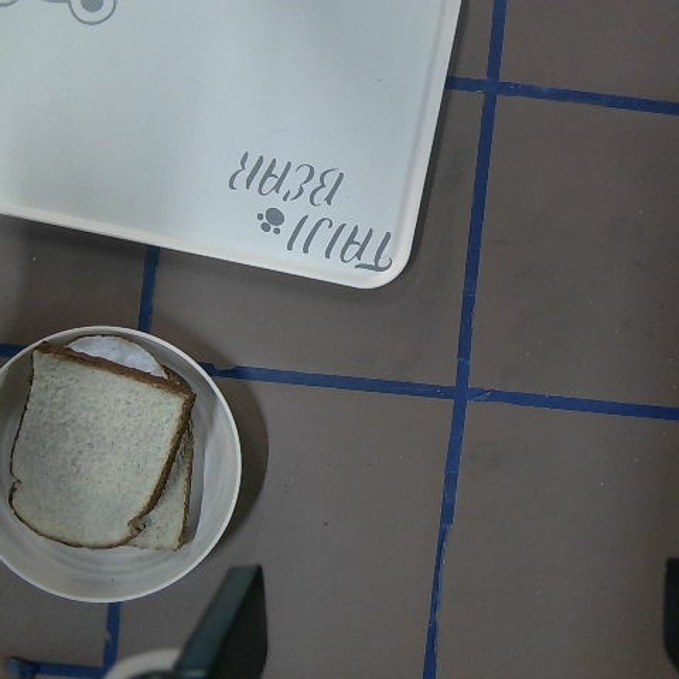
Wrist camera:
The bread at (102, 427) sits 45.5 centimetres from the camera.
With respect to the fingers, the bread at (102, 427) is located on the left.
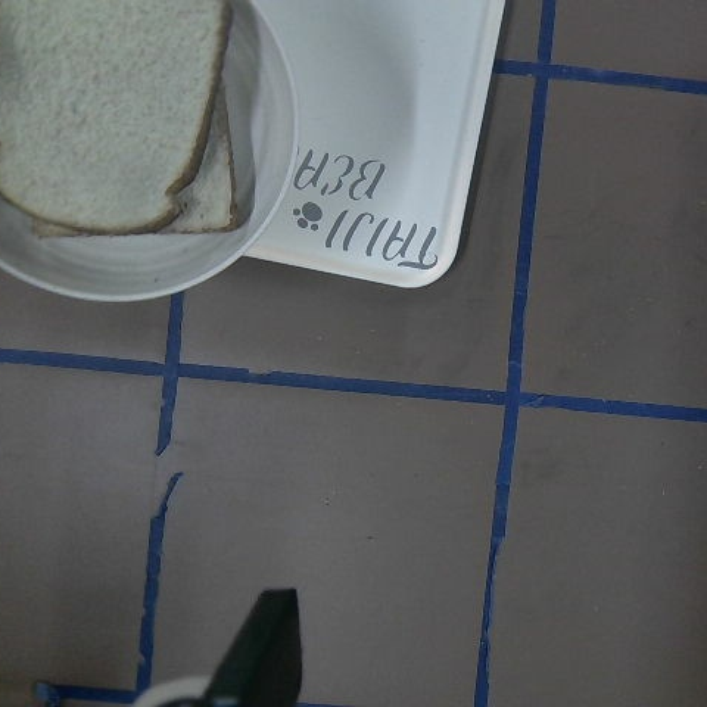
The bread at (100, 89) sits 36.4 centimetres from the camera.
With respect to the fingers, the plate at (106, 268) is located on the left.
